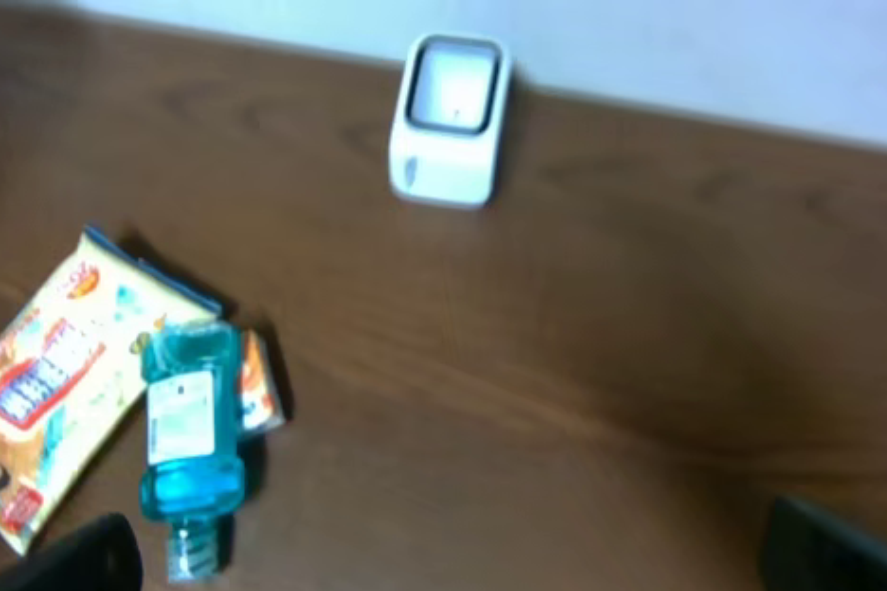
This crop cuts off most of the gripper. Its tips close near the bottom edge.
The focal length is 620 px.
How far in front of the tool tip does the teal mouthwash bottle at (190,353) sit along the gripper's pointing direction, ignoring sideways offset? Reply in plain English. Projected onto the approach axis, the distance from the fingertips to the teal mouthwash bottle comes to 0.314 metres.
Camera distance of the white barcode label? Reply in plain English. The photo places the white barcode label at a depth of 0.420 metres.
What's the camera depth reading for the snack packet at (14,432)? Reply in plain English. The distance between the lens and the snack packet at (14,432) is 0.424 metres.
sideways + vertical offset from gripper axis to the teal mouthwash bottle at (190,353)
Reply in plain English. To center the teal mouthwash bottle at (190,353) on the tool axis, the gripper moves 0.174 metres to the left and 0.117 metres down.
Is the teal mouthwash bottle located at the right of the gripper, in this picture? No
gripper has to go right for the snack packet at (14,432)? No
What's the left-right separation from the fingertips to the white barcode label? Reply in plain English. The left-right offset of the white barcode label with respect to the end effector is 0.178 metres to the left.
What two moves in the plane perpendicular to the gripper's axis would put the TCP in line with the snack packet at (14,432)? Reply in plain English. The sideways and vertical offset from the gripper's axis to the snack packet at (14,432) is 0.295 metres to the left and 0.164 metres down.
